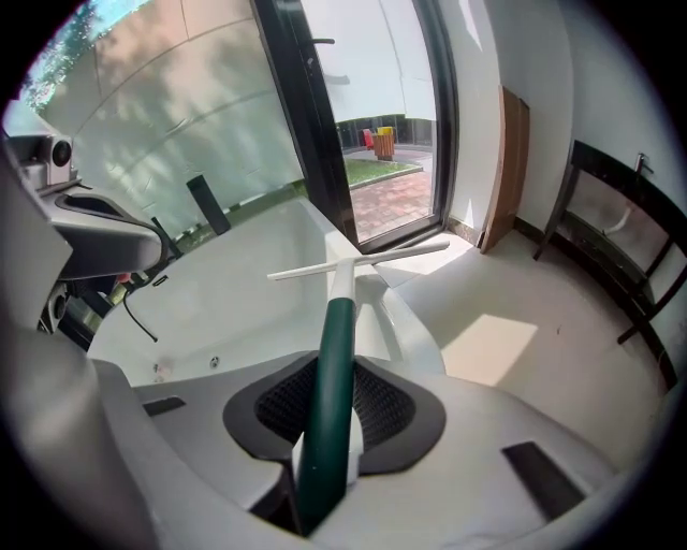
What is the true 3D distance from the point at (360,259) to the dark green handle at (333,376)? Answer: About 127 millimetres, straight-line.
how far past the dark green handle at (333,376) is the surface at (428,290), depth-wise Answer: Just about 730 millimetres.
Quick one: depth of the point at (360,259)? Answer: It's about 186 millimetres away.
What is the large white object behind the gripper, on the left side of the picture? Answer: A bathtub
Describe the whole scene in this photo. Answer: A gripper holds a tool with a dark green handle and a thin white crosspiece, in front of a white bathtub in a bright room. Behind it, a dark-framed glass door looks out on brick paving and grass, and a dark stand with a tap is against the wall on the right. Sunlight falls across the pale floor.
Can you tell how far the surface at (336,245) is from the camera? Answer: Roughly 329 millimetres from the viewpoint.
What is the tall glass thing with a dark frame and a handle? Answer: A door
